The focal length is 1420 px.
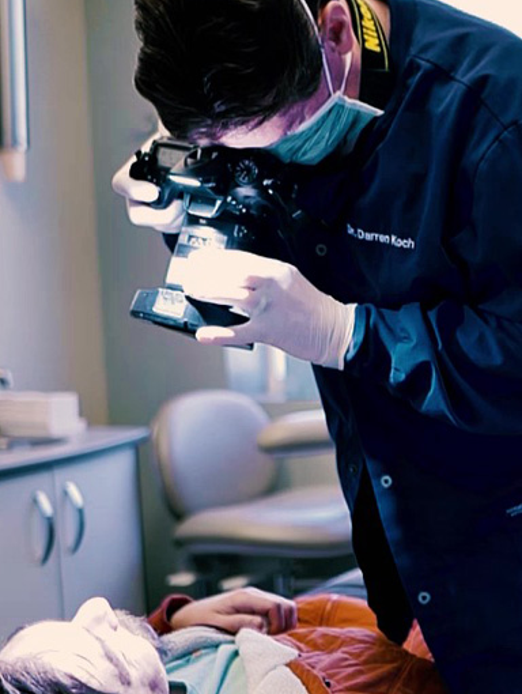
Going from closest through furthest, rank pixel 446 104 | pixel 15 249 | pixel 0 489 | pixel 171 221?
pixel 446 104, pixel 171 221, pixel 0 489, pixel 15 249

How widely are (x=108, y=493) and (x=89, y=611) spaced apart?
1602 millimetres

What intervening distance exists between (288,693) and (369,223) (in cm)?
56

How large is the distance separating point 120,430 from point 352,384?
1.93 m

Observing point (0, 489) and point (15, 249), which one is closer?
point (0, 489)

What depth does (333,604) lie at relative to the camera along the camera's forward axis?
208 centimetres

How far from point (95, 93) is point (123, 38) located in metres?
0.17

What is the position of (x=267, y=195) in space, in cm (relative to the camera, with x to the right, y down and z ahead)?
(1, -17, 155)

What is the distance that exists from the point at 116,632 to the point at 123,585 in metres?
1.70

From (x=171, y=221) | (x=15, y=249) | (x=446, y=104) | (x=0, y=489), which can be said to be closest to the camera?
(x=446, y=104)

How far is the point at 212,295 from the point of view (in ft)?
4.81

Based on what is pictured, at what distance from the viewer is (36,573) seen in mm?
2972

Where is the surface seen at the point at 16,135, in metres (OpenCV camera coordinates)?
(-0.60, -0.52, 3.50)

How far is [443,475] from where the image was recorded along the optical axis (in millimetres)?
1496

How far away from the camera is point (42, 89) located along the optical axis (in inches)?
148

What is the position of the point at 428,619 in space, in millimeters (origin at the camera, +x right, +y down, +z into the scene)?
(178, 288, 1493)

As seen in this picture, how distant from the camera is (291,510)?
10.6ft

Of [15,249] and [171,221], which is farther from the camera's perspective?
[15,249]

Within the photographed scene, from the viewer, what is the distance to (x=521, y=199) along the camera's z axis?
1.33m

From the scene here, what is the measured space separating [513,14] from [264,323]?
2.36 metres

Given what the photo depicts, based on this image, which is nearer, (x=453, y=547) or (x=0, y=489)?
(x=453, y=547)

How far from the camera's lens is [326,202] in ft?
5.06

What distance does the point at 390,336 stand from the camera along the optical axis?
1426 mm
